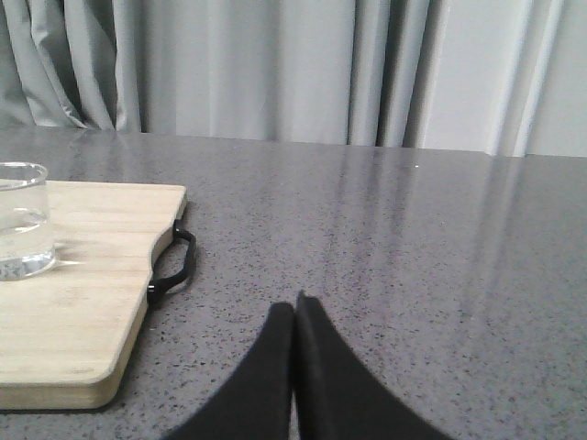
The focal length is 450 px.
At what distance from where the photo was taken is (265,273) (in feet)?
1.125

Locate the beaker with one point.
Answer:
[23,221]

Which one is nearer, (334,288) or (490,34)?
(334,288)

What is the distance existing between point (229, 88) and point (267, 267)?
0.467m

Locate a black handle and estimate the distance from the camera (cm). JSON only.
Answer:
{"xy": [175, 266], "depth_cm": 34.4}

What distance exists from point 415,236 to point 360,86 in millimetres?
387

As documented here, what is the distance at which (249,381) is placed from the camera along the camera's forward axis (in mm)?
77

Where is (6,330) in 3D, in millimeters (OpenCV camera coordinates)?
(-146, 61, 228)

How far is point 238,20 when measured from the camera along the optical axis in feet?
2.310

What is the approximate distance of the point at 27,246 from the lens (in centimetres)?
27.3

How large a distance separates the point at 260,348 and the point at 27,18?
0.762 m

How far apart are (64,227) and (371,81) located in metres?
0.541

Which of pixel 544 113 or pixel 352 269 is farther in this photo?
pixel 544 113

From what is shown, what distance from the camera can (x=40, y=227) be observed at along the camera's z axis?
28.0 centimetres

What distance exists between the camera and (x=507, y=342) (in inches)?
11.22

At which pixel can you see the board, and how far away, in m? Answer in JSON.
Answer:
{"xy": [74, 313], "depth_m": 0.246}

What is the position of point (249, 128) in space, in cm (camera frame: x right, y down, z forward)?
(-8.2, -14.0, 77.1)

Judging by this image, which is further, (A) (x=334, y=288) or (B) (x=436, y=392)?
(A) (x=334, y=288)

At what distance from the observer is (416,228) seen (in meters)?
0.451

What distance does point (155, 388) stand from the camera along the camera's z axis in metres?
0.224
